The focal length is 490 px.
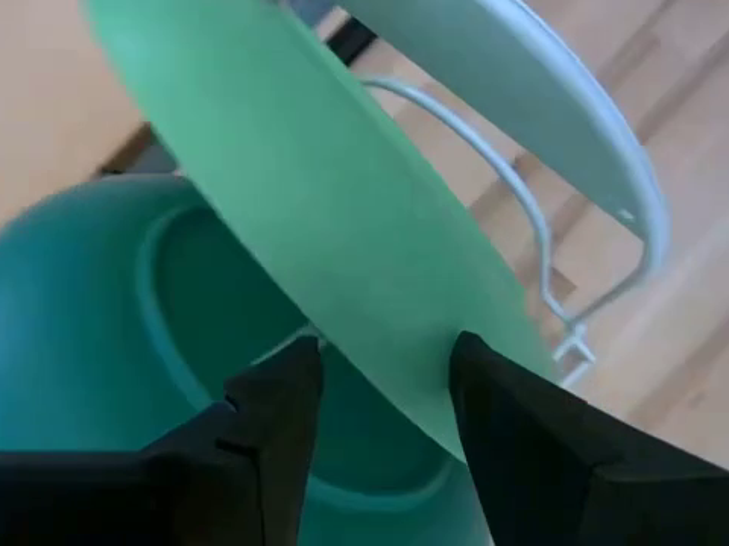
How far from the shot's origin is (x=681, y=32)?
0.345m

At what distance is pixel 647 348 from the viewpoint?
0.314 meters

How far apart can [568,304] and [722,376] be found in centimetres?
9.5

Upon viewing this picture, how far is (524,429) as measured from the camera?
0.072 meters

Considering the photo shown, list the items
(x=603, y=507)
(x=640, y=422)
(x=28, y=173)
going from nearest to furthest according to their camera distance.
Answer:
(x=603, y=507) < (x=640, y=422) < (x=28, y=173)

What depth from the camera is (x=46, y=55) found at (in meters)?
0.388

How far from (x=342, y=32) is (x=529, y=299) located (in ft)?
0.753

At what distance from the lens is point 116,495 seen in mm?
34

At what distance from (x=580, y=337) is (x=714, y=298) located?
8.3cm

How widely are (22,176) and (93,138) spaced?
0.222 feet

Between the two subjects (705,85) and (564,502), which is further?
(705,85)

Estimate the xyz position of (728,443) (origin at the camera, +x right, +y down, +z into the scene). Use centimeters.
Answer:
(21.2, 10.0, 30.2)

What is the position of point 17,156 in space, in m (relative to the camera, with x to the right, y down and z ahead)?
(-0.283, -0.095, 0.376)

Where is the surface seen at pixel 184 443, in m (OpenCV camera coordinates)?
(-0.023, 0.022, 0.060)

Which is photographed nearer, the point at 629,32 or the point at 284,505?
the point at 284,505

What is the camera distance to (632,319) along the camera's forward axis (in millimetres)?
318

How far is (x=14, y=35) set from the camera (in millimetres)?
394

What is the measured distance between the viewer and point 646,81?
342mm

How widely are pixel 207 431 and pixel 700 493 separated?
0.174ft

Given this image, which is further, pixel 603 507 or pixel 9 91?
pixel 9 91

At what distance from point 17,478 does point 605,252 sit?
1.127ft

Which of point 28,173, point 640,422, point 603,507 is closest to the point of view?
point 603,507

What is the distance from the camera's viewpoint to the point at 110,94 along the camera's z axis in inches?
14.84
